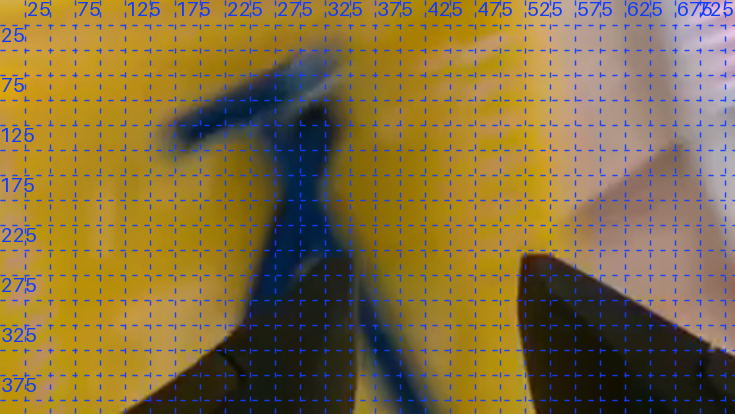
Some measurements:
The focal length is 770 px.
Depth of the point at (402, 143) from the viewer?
17.6 centimetres

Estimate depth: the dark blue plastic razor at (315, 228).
17.2 centimetres

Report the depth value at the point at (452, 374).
18.6 centimetres

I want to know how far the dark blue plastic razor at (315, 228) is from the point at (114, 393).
6.1 centimetres

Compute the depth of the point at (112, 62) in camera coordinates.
16.6 centimetres

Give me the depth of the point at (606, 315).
8.4 centimetres

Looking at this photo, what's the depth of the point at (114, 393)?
18.0 centimetres

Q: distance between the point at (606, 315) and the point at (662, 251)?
11.6 centimetres

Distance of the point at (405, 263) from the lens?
18.1 centimetres

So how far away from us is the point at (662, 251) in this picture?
18.9 centimetres

